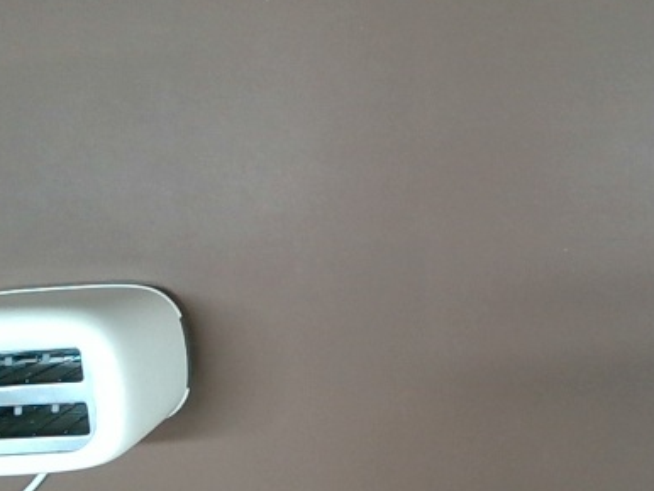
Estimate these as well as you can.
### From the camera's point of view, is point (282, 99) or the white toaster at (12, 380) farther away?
point (282, 99)

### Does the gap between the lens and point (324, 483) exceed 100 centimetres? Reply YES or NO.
NO

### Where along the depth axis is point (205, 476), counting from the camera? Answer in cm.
65.2 centimetres

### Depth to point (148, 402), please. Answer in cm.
53.5 centimetres

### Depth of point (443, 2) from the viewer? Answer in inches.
24.1 inches

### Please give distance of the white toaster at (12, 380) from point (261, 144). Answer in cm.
29.5 centimetres

